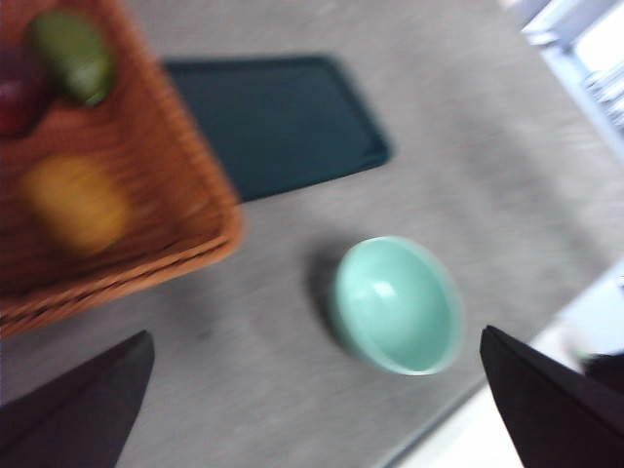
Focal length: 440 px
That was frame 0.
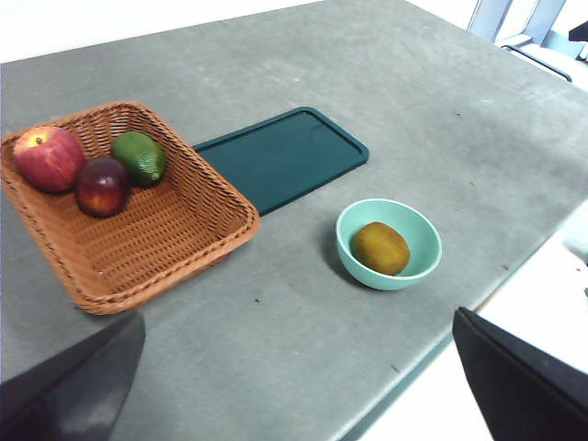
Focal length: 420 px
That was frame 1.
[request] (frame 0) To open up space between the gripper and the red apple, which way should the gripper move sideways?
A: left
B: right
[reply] B: right
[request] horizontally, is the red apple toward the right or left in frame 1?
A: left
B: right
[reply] A: left
